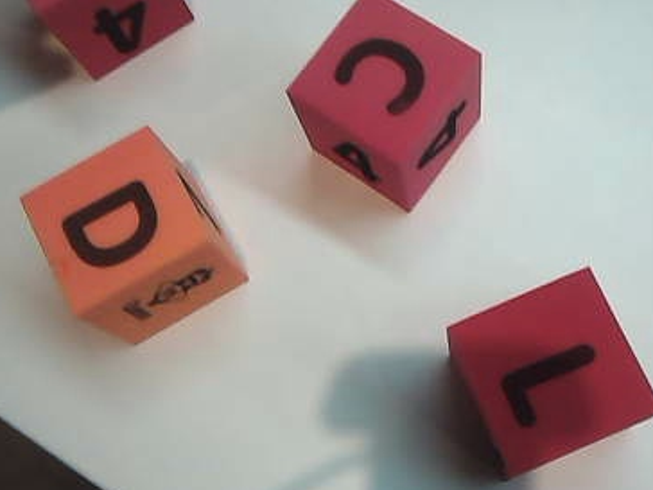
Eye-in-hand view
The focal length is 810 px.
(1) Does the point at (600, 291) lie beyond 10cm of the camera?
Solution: Yes
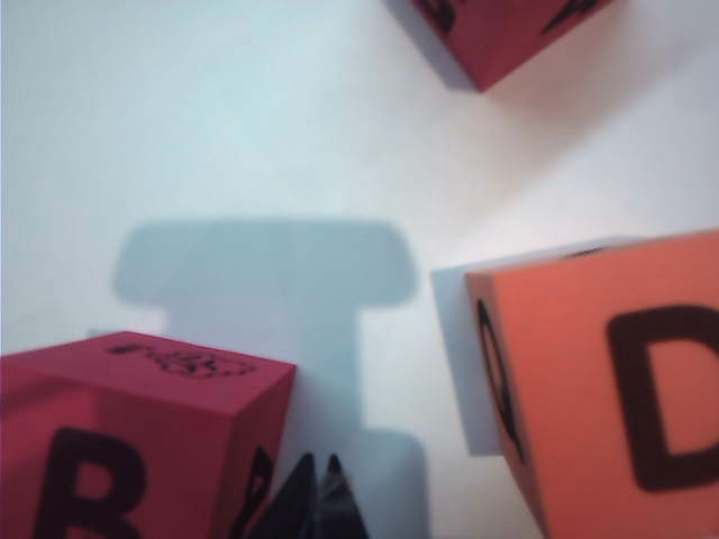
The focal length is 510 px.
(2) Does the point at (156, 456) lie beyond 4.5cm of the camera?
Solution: Yes
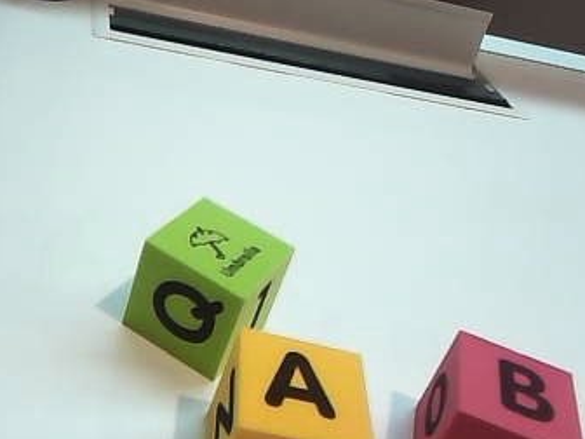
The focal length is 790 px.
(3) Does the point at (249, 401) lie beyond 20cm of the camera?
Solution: Yes
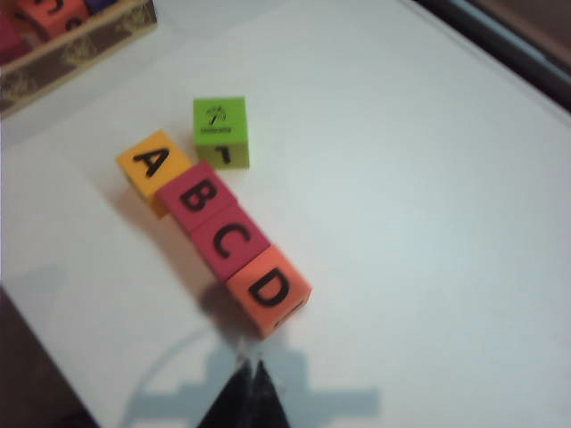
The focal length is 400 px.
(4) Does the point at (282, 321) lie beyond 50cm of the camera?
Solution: No
